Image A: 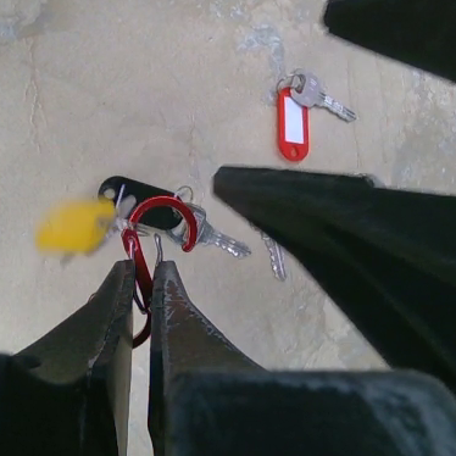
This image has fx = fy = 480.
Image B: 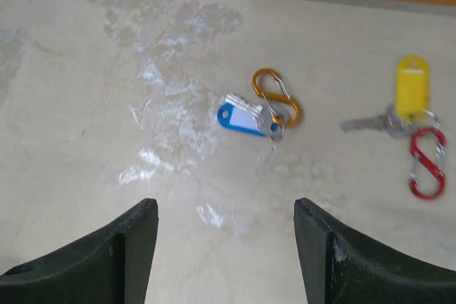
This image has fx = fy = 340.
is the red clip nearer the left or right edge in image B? right
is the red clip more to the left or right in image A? left
